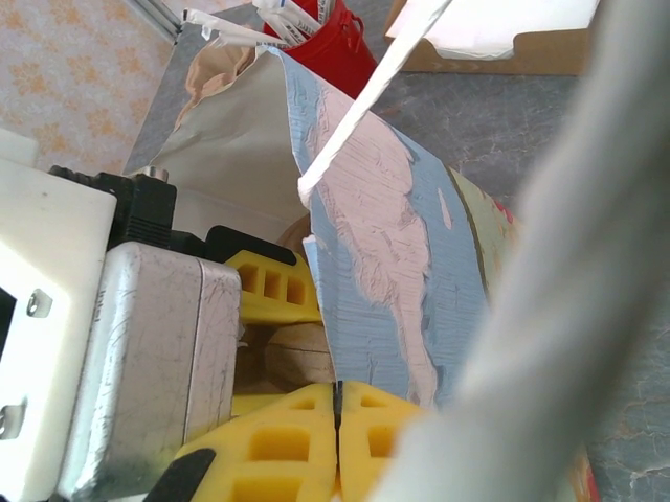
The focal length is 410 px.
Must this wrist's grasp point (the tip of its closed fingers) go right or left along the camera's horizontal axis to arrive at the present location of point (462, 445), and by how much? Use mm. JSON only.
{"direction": "right", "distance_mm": 19}

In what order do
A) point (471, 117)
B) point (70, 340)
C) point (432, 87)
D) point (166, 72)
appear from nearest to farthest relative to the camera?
1. point (70, 340)
2. point (471, 117)
3. point (432, 87)
4. point (166, 72)

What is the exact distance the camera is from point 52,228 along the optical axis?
0.07 metres

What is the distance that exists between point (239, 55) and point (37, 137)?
15.82 inches

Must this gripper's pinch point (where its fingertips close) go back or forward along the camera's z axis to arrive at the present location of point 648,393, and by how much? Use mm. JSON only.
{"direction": "forward", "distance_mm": 195}

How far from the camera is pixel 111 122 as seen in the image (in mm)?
782

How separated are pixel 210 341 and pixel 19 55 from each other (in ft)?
2.69

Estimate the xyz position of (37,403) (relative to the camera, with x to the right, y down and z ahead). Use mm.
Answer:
(-47, 24, 63)

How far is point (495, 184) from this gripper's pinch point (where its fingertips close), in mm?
348

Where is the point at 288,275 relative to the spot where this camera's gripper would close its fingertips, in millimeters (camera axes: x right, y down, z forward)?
(-21, -24, 72)

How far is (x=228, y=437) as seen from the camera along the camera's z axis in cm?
6.7

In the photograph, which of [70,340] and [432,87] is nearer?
[70,340]

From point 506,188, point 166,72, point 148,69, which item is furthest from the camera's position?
point 148,69

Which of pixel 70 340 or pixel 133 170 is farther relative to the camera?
pixel 133 170

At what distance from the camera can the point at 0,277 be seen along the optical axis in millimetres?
71

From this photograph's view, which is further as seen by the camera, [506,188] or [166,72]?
[166,72]

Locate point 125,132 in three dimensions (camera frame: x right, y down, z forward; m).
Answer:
(-0.425, -0.229, 0.806)

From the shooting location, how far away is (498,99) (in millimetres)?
421

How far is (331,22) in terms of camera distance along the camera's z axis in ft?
1.36

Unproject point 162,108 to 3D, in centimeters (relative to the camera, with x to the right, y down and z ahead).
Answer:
(-31.9, -25.2, 73.5)

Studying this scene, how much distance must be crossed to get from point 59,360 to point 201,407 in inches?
0.95

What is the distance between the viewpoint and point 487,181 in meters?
0.40

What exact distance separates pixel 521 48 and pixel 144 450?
438mm

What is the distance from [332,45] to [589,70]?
0.25m

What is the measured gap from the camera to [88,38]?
0.73 m

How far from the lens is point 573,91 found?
0.39 metres

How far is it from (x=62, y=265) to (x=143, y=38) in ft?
3.05
